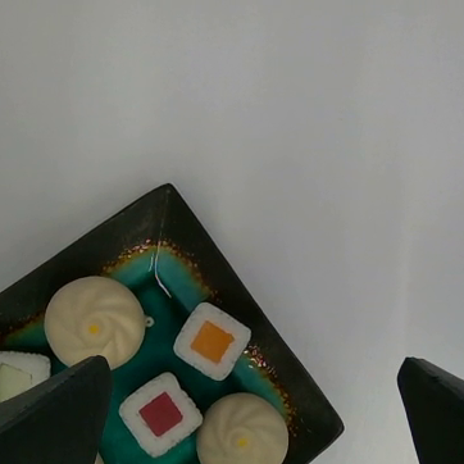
Operator: Camera view: the food at x=96, y=318 left or right of the gripper?
Robot: left
Operator: Along the gripper's pointing direction, how far is the fingertip plane from the food at x=96, y=318? (Unit: centimetres)
Robot: 10.0 centimeters
